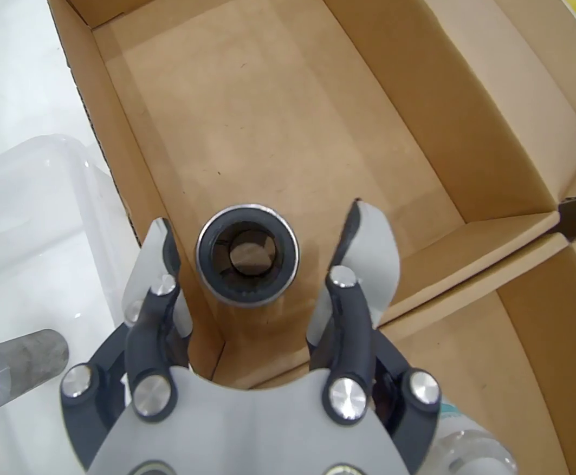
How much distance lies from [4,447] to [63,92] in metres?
0.305

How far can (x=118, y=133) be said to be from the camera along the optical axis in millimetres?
161

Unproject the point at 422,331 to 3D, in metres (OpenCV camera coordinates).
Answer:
(0.096, 0.068, 0.199)

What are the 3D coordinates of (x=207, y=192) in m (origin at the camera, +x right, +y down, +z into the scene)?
(-0.064, -0.035, 0.195)

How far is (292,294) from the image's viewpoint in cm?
19.4

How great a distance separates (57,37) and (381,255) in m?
0.340

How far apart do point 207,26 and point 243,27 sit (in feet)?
0.104

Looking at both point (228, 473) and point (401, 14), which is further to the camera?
point (401, 14)

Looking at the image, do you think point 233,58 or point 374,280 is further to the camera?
point 233,58

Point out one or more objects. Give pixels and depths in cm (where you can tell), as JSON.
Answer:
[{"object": "clear tray", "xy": [2, 187]}, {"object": "dark steel-rimmed ring", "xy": [246, 255]}, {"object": "cardboard box", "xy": [269, 104], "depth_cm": 20.3}, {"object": "grey cylinder", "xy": [17, 367], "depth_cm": 14.0}]

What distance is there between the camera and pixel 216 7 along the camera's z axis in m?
0.208

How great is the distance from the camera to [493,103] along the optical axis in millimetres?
144

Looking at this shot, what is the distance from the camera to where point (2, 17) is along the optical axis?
199 millimetres

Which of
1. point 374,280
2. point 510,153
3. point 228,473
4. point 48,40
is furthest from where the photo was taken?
point 48,40

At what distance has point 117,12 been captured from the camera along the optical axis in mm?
198

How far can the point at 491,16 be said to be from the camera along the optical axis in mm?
214

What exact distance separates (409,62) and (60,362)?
33.3 cm

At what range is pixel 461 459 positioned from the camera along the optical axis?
0.329 ft
